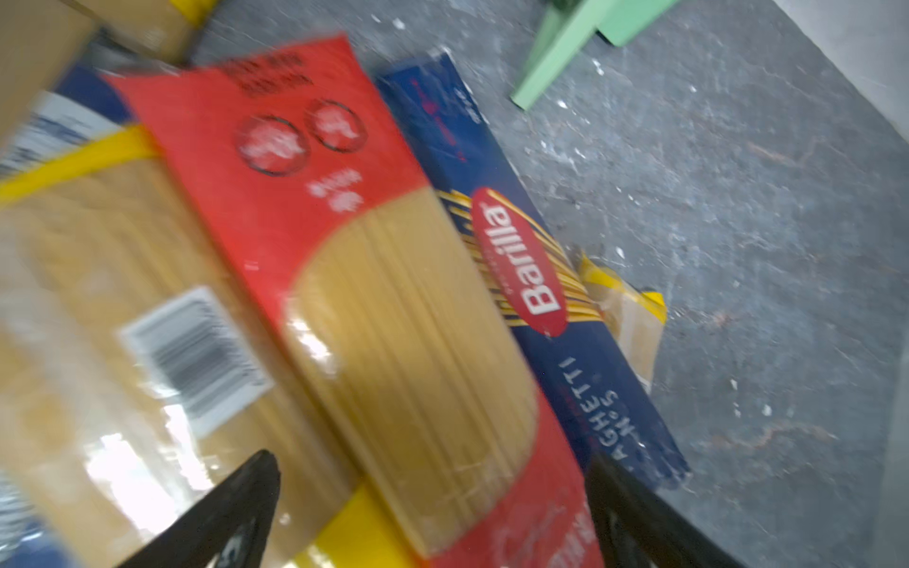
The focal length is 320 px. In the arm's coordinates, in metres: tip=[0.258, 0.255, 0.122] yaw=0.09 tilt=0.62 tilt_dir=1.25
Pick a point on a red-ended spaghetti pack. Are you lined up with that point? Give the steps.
Red-ended spaghetti pack: pixel (276, 133)
Spot straight below the gripper: (424, 440)
Error right in the image ≈ -0.053 m
Error up in the image ≈ 0.099 m
Image right, in the arm's axes = (cos(yaw), sin(yaw)) = (cos(0.09), sin(0.09)) = (0.996, 0.090)
Image up, in the arm's axes = (-sin(yaw), cos(yaw)) = (-0.090, 0.996)
Move = error right × image right + error up × image up = -0.053 × (0.996, 0.090) + 0.099 × (-0.090, 0.996) = (-0.062, 0.094) m
Target = tip + move = (0.258, 0.255) + (-0.062, 0.094) = (0.196, 0.349) m
Distance to move = √((-0.062)² + 0.094²) = 0.113 m
Lined up (within 0.02 m)? 0.113 ≥ 0.02, so no
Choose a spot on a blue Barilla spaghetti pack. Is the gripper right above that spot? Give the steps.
Blue Barilla spaghetti pack: pixel (604, 409)
Spot straight below the gripper: (424, 440)
Error right in the image ≈ 0.102 m
Error up in the image ≈ -0.002 m
Image right, in the arm's axes = (cos(yaw), sin(yaw)) = (cos(0.09), sin(0.09)) = (0.996, 0.090)
Image up, in the arm's axes = (-sin(yaw), cos(yaw)) = (-0.090, 0.996)
Move = error right × image right + error up × image up = 0.102 × (0.996, 0.090) + (-0.002) × (-0.090, 0.996) = (0.102, 0.007) m
Target = tip + move = (0.258, 0.255) + (0.102, 0.007) = (0.360, 0.262) m
Distance to move = √(0.102² + 0.007²) = 0.102 m
Lined up (within 0.02 m)? 0.102 ≥ 0.02, so no
